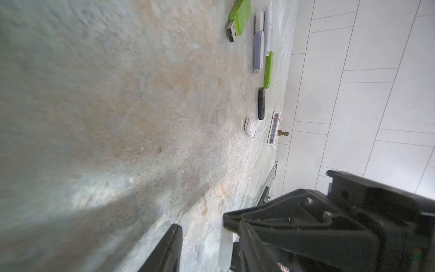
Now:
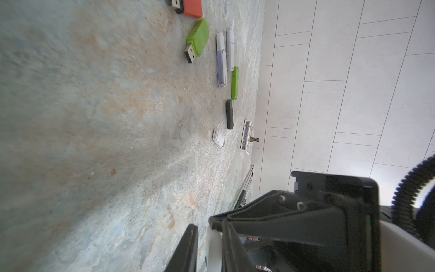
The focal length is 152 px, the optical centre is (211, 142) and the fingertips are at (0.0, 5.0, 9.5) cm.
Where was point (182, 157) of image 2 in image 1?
[217, 143]
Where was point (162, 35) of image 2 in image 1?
[208, 8]
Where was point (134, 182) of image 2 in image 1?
[176, 163]
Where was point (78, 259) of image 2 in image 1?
[127, 233]
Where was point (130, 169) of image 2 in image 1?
[173, 149]
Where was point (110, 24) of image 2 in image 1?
out of view
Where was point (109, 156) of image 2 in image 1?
[156, 133]
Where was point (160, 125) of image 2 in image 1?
[201, 106]
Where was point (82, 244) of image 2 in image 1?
[131, 219]
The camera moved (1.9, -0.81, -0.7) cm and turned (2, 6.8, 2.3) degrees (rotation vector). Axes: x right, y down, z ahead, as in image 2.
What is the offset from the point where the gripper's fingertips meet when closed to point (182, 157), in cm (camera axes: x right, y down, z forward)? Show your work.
Same point in image 1: (217, 143)
Lens distortion: small
Without the rotation = (217, 143) rotated by (-2, -6.8, -2.3) degrees = (199, 148)
Parallax in x = 199 - 182 = 17 px
Pixels from centre = 199 - 211 = -12 px
Depth = (focal length * move right - pixels from centre * move ahead) / parallax = (152 * 1.9 - (-12) * (-0.7)) / 17 = (288.8 - 8.4) / 17 = 280.4 / 17 = 16.5 cm
Right of the camera = (x - centre x) * depth / focal length = (182 - 211) * 16.5 / 152 = -3.1 cm
Down from the camera = (y - centre y) * depth / focal length = (157 - 142) * 16.5 / 152 = 1.6 cm
From the fingertips = (right, down, depth) - fingertips = (-3.1, 1.6, 16.5) - (0.0, 5.0, 9.5) = (-3.1, -3.4, 7.0) cm
Would closing now pinch that exact spot? no
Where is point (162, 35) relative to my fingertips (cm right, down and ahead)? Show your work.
Same point in image 1: (208, 8)
Lens distortion: small
Without the rotation = (208, 8) rotated by (-2, -6.8, -2.3) degrees = (185, 16)
Parallax in x = 185 - 162 = 23 px
Pixels from centre = 185 - 211 = -26 px
Depth = (focal length * move right - pixels from centre * move ahead) / parallax = (152 * 1.9 - (-26) * (-0.7)) / 23 = (288.8 - 18.2) / 23 = 270.6 / 23 = 11.8 cm
Right of the camera ~ -3.8 cm
Down from the camera ~ -7.8 cm
From the fingertips = (right, down, depth) - fingertips = (-3.8, -7.8, 11.8) - (0.0, 5.0, 9.5) = (-3.8, -12.8, 2.3) cm
Would closing now pinch that exact spot? no
